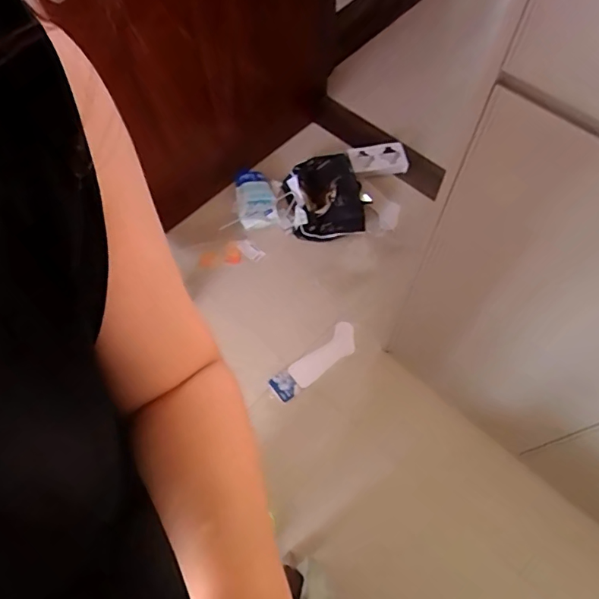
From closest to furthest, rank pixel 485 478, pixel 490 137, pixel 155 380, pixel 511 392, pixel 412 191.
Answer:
1. pixel 155 380
2. pixel 490 137
3. pixel 511 392
4. pixel 485 478
5. pixel 412 191

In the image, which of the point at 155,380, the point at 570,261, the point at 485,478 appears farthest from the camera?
the point at 485,478

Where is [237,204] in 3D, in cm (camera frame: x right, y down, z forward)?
(-22.5, -34.2, 172.8)

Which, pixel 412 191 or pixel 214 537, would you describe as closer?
pixel 214 537

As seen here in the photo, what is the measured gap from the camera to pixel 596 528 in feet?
4.211

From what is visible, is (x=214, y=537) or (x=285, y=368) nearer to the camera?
(x=214, y=537)

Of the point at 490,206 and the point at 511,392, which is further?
the point at 511,392

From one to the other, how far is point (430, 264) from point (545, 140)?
1.775 feet

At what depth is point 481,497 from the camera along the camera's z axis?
136.5 cm

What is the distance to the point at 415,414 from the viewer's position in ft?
4.739

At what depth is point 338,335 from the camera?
4.980ft

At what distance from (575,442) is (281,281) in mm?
958

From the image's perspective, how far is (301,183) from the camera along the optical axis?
1.766m

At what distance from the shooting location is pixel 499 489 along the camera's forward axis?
1357 millimetres

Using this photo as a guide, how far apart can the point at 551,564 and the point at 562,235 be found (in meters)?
0.948

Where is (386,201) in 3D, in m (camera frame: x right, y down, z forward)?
(0.318, -0.360, 1.778)

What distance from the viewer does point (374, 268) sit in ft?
5.422

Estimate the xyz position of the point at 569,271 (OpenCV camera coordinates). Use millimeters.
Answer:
(484, -50, 877)

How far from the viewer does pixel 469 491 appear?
1.376 metres

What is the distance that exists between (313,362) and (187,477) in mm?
1184

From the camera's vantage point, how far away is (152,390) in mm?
324

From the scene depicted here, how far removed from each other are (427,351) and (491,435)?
0.964 ft

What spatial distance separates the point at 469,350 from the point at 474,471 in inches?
15.11
